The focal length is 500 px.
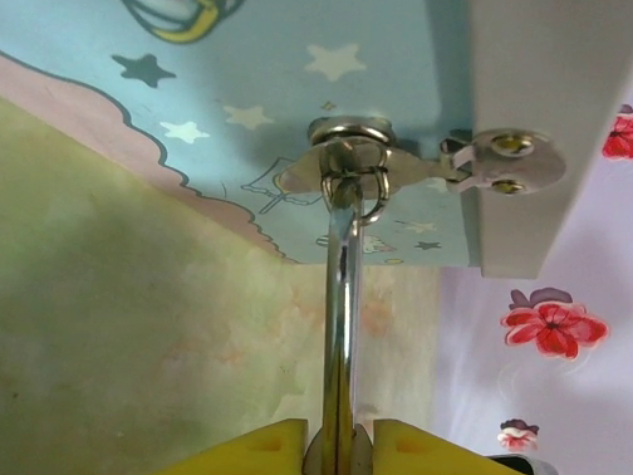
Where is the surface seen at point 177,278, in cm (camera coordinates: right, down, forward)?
(-2.9, 0.9, 10.3)

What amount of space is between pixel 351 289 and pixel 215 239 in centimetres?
5.7

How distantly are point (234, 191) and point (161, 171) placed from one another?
1.3cm

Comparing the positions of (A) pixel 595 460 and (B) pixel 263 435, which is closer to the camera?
(B) pixel 263 435

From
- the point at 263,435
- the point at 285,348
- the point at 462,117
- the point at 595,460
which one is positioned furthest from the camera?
the point at 595,460

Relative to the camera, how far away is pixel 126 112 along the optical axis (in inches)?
2.74

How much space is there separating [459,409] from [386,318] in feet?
1.189

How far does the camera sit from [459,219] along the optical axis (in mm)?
93

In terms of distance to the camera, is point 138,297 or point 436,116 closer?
point 436,116

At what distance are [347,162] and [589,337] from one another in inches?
24.40

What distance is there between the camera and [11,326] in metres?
0.068

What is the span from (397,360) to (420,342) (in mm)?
112

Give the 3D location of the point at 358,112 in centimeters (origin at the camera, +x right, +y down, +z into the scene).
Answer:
(0.5, -1.6, 6.3)

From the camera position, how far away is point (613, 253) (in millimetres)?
606

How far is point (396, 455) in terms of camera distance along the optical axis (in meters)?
0.074

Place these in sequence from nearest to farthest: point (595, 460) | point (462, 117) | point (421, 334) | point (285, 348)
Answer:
point (462, 117)
point (285, 348)
point (421, 334)
point (595, 460)

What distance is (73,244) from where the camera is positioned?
0.078 metres

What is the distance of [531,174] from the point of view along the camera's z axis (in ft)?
0.219

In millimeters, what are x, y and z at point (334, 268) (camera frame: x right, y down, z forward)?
(3, 4, 68)

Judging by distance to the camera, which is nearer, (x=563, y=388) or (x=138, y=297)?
(x=138, y=297)

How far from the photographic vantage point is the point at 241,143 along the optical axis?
0.075 m

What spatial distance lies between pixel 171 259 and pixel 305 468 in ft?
0.161

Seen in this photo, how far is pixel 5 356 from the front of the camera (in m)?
0.066
